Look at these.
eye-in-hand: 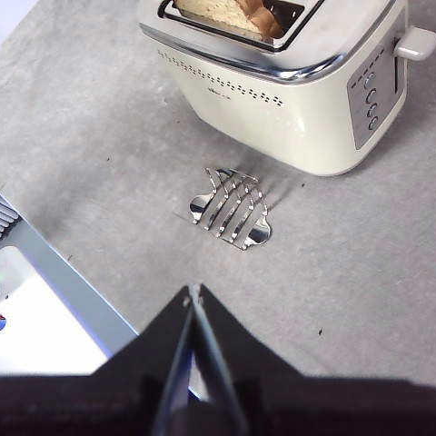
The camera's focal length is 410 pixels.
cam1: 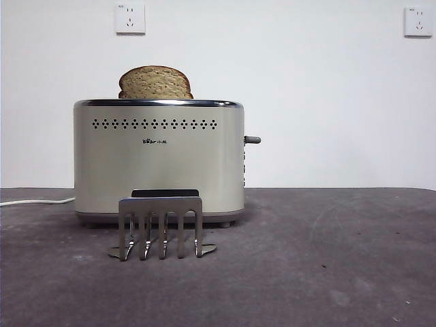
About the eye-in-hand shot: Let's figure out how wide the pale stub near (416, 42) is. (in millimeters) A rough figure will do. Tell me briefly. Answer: Looks like 28 mm.
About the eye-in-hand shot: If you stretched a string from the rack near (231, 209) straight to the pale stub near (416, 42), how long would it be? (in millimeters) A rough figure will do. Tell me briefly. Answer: Somewhere around 244 mm.
